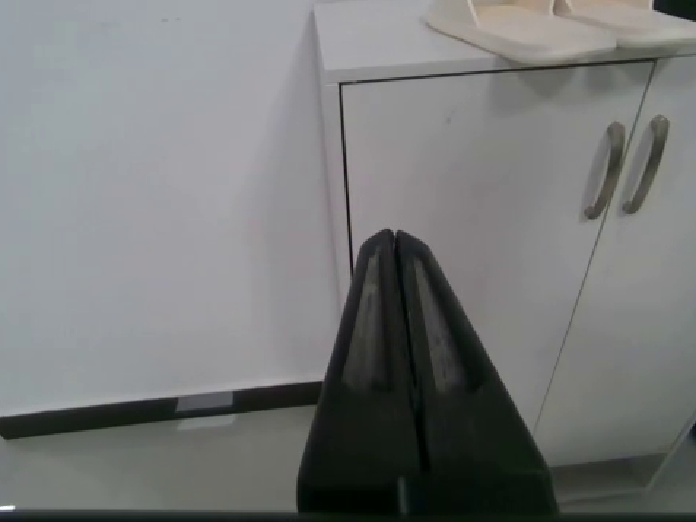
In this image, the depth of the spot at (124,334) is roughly 26.4 inches.
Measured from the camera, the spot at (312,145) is 20.3 inches away.
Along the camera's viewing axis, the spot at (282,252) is 23.7 inches out.
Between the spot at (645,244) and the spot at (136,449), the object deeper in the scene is the spot at (136,449).
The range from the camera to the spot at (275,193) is 21.5 inches.
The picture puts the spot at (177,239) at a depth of 22.6 inches.
